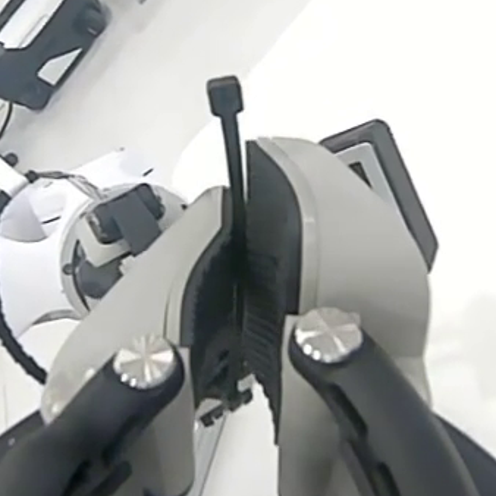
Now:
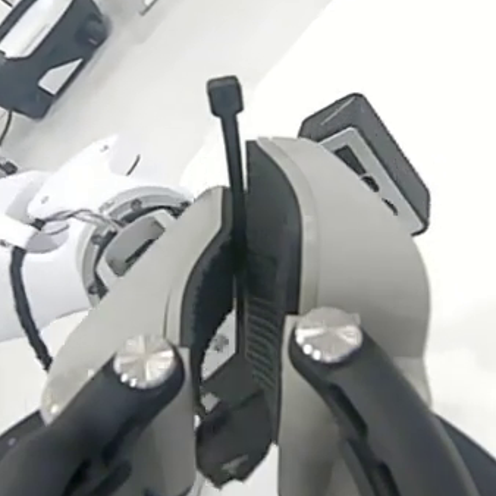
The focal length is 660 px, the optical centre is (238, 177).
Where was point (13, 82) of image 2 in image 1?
[13, 74]
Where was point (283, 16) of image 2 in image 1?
[283, 2]
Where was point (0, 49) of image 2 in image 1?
out of view
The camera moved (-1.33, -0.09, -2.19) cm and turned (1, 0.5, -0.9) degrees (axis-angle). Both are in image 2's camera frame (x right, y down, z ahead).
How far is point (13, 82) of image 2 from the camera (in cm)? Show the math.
Same point in image 1: (13, 74)
Lens distortion: small
With the camera's turn undone = (13, 74) rotated by (-1, -0.5, 0.9) degrees = (9, 82)
Disparity in x = 9 - 13 = -4 px, too small to triangulate
Estimated depth ≈ 290.5 cm
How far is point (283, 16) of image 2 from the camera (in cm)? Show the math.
Same point in image 1: (283, 2)
Lens distortion: small
With the camera's turn undone = (283, 2) rotated by (-1, -0.5, 0.9) degrees = (280, 15)
Disparity in x = 280 - 283 = -3 px, too small to triangulate
Estimated depth ≈ 212.6 cm
